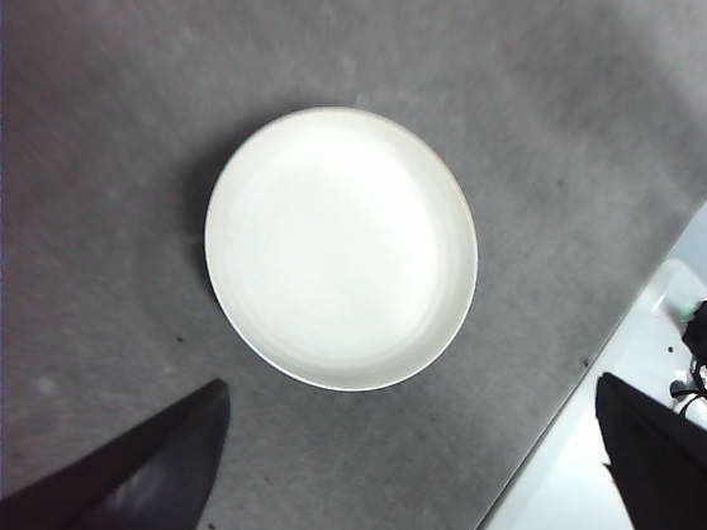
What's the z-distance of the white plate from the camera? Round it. Roughly 43 centimeters
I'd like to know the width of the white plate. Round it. Roughly 20 centimeters
